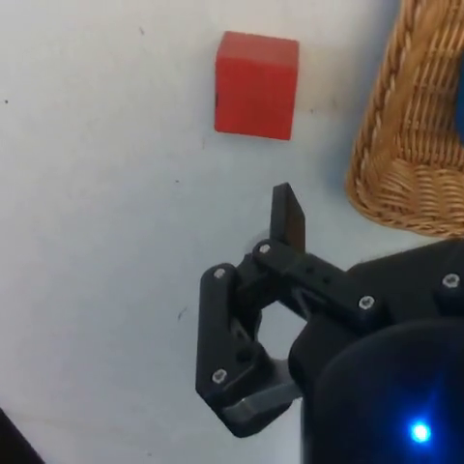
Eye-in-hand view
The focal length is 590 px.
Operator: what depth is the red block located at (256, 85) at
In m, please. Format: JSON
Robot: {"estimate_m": 0.355}
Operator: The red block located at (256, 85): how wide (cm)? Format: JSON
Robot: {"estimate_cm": 4.8}
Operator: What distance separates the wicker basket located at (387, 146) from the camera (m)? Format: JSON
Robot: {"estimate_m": 0.400}
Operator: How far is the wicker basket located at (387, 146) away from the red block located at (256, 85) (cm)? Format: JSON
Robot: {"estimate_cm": 10.0}
